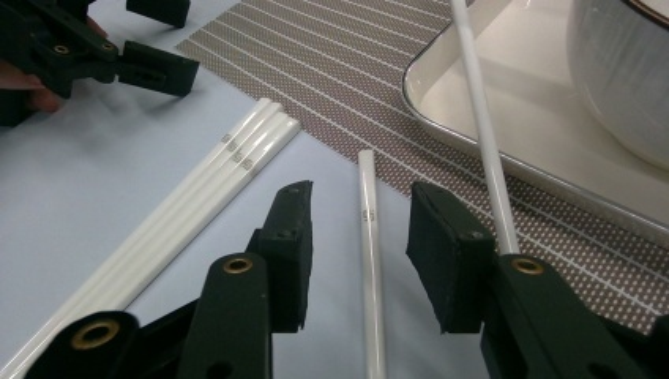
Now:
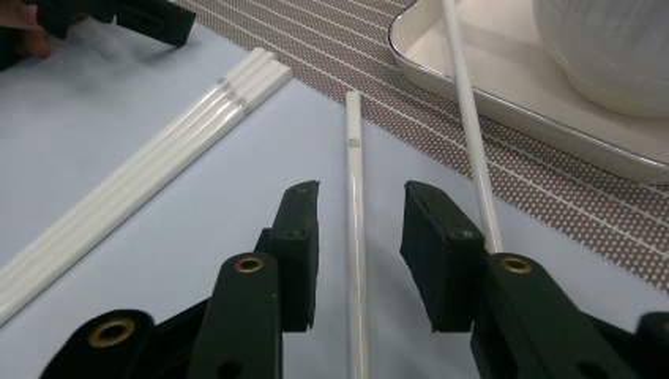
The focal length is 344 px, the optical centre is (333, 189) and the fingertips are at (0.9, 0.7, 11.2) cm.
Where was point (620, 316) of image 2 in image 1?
out of view
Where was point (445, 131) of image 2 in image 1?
[470, 196]
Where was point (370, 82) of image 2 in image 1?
[384, 135]
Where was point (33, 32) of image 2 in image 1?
[39, 90]
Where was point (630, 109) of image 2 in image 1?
out of view
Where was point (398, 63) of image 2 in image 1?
[414, 112]
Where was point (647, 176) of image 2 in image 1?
out of view
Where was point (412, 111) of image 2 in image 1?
[432, 170]
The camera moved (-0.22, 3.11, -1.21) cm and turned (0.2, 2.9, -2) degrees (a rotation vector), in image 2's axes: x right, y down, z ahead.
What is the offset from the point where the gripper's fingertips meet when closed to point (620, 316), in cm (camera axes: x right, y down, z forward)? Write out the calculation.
Match in image 1: out of view, so can't triangulate
Depth ≈ 10.9 cm
Right of the camera = (x − centre x) × depth / focal length = (620 − 333) × 10.9 / 344 = 9.1 cm
Down from the camera = (y − centre y) × depth / focal length = (316 − 189) × 10.9 / 344 = 4.0 cm
Offset = (right, down, depth) − fingertips = (9.1, 4.0, 10.9) − (0.9, 0.7, 11.2) = (8.2, 3.3, -0.3) cm
Would the fingertips close on that exact spot? no
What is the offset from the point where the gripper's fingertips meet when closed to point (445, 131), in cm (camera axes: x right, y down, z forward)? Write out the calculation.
Match in image 1: (470, 196)
Lens distortion: small
Without the rotation = (470, 196) rotated by (-0.2, -2.9, 2) degrees = (450, 201)
Disparity in y = 201 − 131 = 70 px
Pixels from centre = 201 − 189 = 12 px
Depth = (focal length × move down − pixels from centre × move ahead) / disparity = (344 × 3.11 − 12 × (-1.21)) / 70 = (1069.84 − (-14.52)) / 70 = 1084.36 / 70 = 15.5 cm
Right of the camera = (x − centre x) × depth / focal length = (445 − 333) × 15.5 / 344 = 5.0 cm
Down from the camera = (y − centre y) × depth / focal length = (131 − 189) × 15.5 / 344 = -2.6 cm
Offset = (right, down, depth) − fingertips = (5.0, -2.6, 15.5) − (0.9, 0.7, 11.2) = (4.1, -3.3, 4.3) cm
Would the fingertips close on that exact spot? no
